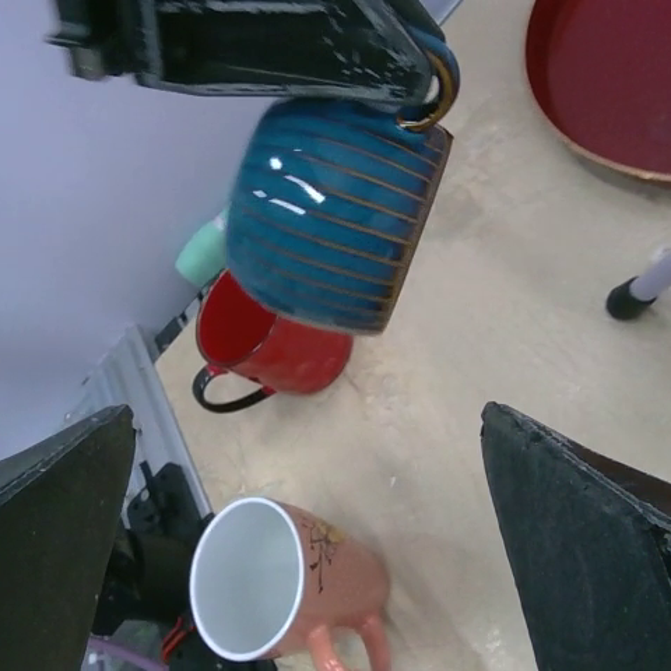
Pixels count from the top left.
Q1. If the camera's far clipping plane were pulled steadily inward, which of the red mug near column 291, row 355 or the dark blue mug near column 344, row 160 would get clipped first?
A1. The red mug

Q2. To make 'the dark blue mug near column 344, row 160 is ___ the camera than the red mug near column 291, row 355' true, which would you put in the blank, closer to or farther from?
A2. Closer to

